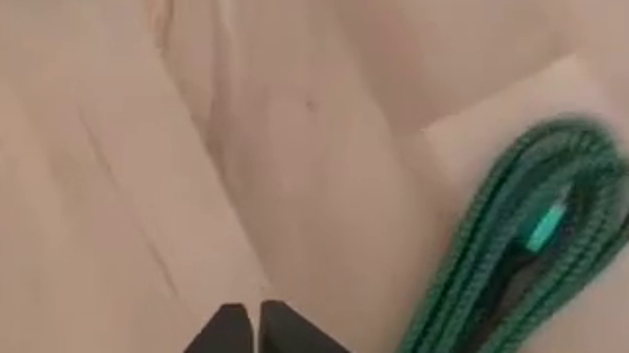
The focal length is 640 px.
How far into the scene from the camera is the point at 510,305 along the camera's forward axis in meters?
0.155

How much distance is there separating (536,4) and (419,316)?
82mm

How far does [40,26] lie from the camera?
7.21 inches

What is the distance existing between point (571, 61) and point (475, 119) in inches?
1.00

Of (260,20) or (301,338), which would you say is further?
(260,20)

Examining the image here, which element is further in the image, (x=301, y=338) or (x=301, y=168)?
(x=301, y=168)

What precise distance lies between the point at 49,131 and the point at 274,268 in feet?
0.258

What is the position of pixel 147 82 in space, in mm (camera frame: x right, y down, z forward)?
(-48, -27, 178)

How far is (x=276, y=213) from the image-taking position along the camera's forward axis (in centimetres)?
17.0

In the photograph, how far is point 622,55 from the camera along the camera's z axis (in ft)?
0.545

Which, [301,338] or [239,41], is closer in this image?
[301,338]

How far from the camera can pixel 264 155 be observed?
17.2 cm

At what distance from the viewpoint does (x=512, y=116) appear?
0.548ft

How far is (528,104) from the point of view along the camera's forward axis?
0.167 m

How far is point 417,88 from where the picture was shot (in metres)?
0.170

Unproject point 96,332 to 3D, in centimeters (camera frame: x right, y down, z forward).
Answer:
(-6.2, 4.5, 17.2)

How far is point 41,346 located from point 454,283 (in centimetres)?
11.6

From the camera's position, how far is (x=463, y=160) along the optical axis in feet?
0.548

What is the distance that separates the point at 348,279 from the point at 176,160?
0.187 ft

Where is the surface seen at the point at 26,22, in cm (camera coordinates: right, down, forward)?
(-8.8, -4.8, 18.4)

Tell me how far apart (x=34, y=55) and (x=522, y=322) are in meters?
0.152
